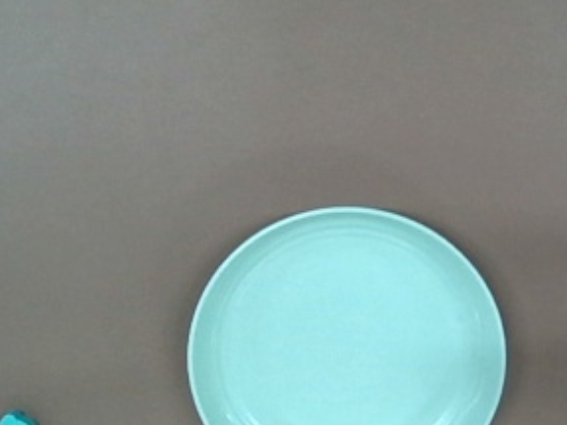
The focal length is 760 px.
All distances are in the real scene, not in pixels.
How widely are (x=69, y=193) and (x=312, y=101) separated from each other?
0.16m

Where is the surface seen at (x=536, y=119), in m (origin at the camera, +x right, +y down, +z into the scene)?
(0.158, -0.059, 0.465)

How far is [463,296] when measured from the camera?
477 mm

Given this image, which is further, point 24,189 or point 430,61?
point 24,189

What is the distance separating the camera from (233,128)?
0.49 m

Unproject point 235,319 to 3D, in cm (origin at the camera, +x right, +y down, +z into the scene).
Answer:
(-3.0, 7.0, 49.7)

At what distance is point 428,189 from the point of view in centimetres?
47.8

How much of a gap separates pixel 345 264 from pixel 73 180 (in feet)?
0.58

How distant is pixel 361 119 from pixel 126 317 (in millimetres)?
199

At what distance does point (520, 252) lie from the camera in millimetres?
478

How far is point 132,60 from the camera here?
1.597 feet

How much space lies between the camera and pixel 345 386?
499 mm

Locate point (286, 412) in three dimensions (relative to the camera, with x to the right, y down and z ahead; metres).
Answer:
(0.002, 0.133, 0.505)

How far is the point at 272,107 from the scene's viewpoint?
48.1 cm

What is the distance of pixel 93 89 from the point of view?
492 mm

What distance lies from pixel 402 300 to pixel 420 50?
157mm

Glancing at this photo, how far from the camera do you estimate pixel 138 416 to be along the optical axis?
0.52 meters

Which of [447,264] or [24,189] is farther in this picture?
[24,189]

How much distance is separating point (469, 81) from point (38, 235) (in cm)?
28.8

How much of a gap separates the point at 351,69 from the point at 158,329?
20.8 cm
